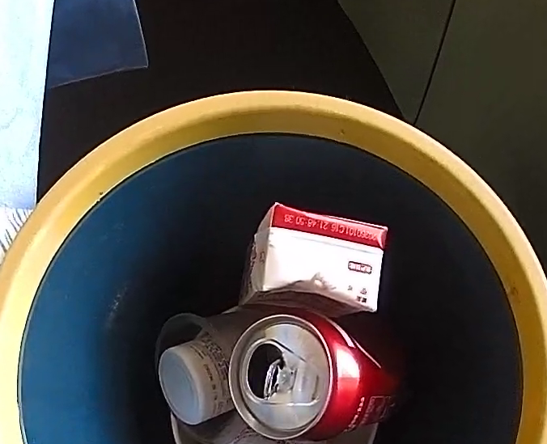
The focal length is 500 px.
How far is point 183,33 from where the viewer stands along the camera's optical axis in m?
1.102

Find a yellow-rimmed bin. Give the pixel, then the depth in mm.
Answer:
(536, 326), 175 mm

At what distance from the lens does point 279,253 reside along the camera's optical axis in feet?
0.662

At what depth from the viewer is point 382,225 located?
0.764 feet

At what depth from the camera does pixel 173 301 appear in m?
0.287

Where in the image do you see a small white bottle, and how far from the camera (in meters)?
(192,374), 0.259 meters

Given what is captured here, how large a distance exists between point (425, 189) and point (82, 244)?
15.3 centimetres

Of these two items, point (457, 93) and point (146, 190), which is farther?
point (457, 93)

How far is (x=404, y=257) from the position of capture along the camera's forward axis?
23.6cm

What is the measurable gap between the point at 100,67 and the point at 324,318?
415 mm

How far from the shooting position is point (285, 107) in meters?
0.214

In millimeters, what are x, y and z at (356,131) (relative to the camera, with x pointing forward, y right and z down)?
(214, 36, -40)

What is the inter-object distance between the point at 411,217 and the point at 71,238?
0.150m

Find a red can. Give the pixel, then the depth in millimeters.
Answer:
[310, 374], 204 millimeters

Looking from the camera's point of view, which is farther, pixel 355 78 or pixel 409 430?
pixel 355 78

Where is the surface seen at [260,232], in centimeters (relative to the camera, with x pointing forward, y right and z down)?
(21.5, -0.5, 0.5)

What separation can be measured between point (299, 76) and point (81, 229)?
875 mm

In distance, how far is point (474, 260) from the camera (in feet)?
0.669

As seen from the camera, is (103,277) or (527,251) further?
(103,277)

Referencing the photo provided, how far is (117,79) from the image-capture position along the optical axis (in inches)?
41.35
